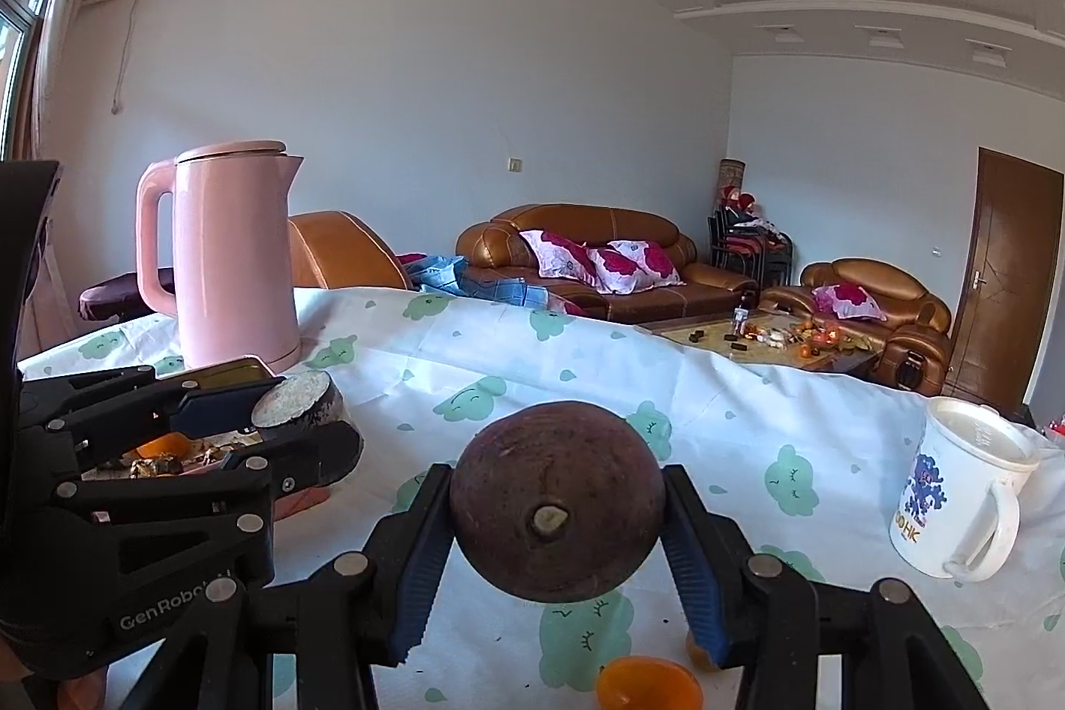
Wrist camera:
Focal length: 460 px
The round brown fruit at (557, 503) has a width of 0.048 metres.
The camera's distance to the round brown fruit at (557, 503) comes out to 0.088 metres.
